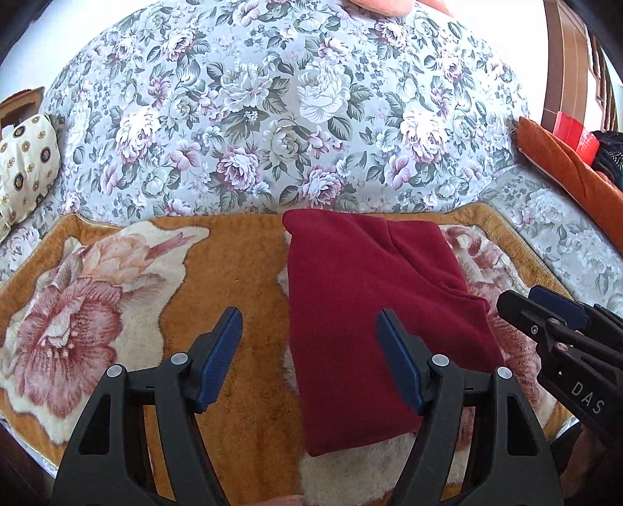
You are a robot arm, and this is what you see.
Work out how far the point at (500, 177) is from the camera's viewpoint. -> around 42.3 cm
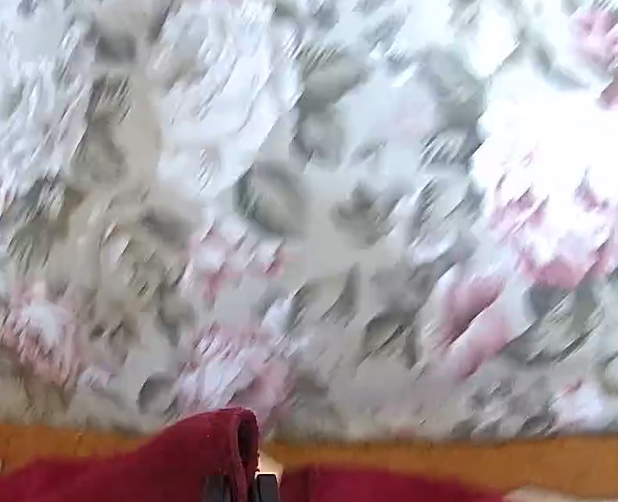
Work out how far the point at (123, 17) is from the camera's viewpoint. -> around 30.9 cm
